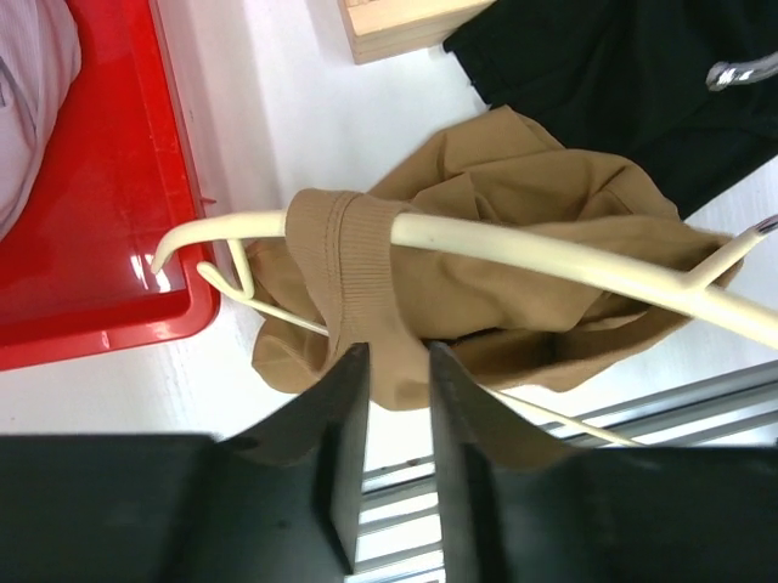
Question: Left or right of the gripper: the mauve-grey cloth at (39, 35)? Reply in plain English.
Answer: The mauve-grey cloth at (39, 35)? left.

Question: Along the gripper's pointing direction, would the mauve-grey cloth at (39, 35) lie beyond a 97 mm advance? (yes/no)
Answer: Yes

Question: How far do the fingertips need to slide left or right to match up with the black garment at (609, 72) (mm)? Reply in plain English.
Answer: For the black garment at (609, 72): 135 mm to the right.

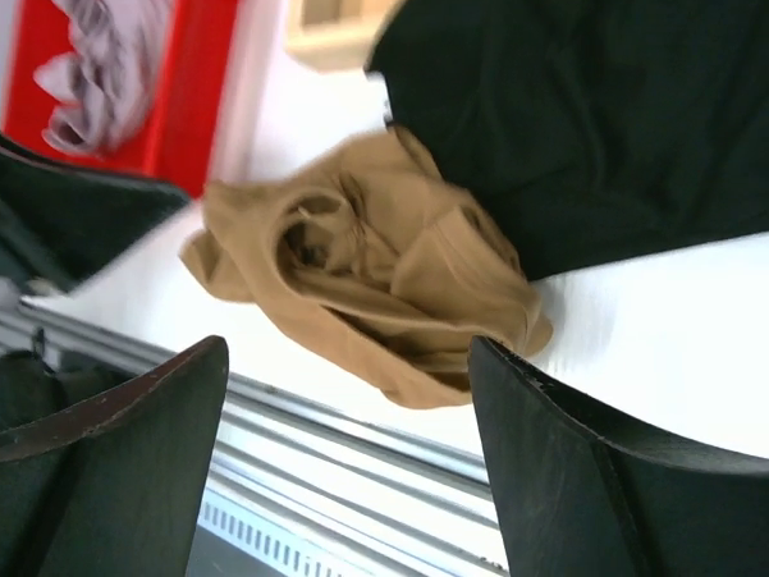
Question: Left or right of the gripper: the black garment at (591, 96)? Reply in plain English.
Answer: The black garment at (591, 96)? right.

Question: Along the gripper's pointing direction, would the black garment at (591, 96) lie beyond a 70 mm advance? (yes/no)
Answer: Yes

